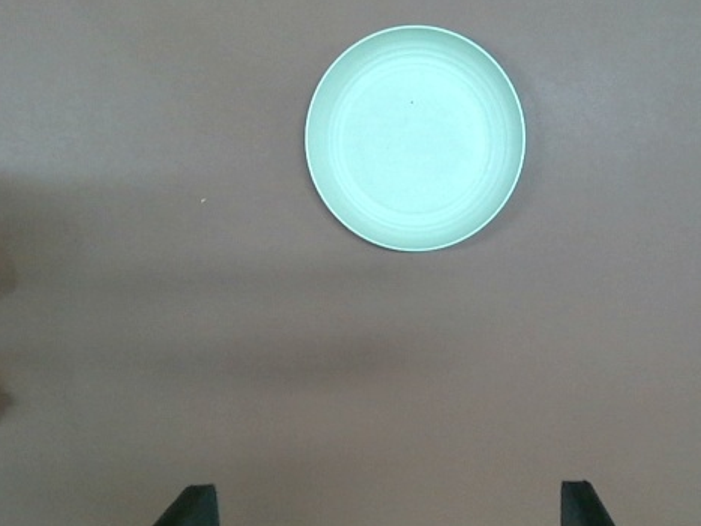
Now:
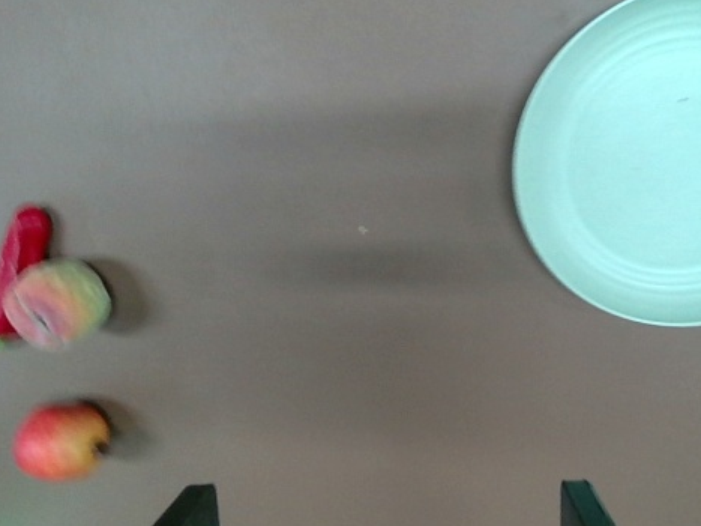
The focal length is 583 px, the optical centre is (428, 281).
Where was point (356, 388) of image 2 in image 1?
[199, 330]
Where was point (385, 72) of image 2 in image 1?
[216, 85]
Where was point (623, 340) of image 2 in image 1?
[394, 272]
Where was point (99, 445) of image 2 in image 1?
out of view
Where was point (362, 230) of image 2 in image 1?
[201, 200]
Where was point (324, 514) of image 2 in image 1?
[173, 451]
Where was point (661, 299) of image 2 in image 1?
[412, 236]
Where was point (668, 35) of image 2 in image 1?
[398, 61]
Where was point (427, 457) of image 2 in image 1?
[257, 385]
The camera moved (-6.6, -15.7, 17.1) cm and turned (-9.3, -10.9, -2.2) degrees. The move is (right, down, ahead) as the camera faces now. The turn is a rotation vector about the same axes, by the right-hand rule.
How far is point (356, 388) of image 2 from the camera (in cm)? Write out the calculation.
Match in image 1: (199, 330)
Lens distortion: small
With the camera's turn undone = (199, 330) rotated by (9.3, 10.9, 2.2) degrees = (320, 229)
Disparity in y = 229 - 388 = -159 px
Pixels from centre = 229 - 281 = -52 px
Depth = (focal length * move down - pixels from centre * move ahead) / disparity = (583 * (-15.7) - (-52) * 17.1) / (-159) = (-9153.1 - (-889.2)) / (-159) = -8263.9 / (-159) = 52.0 cm
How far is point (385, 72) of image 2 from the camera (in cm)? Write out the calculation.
Match in image 1: (216, 85)
Lens distortion: small
With the camera's turn undone = (216, 85) rotated by (9.3, 10.9, 2.2) degrees = (334, -21)
Disparity in y = -21 - 72 = -93 px
Pixels from centre = -21 - 281 = -302 px
Depth = (focal length * move down - pixels from centre * move ahead) / disparity = (583 * (-15.7) - (-302) * 17.1) / (-93) = (-9153.1 - (-5164.2)) / (-93) = -3988.9 / (-93) = 42.9 cm
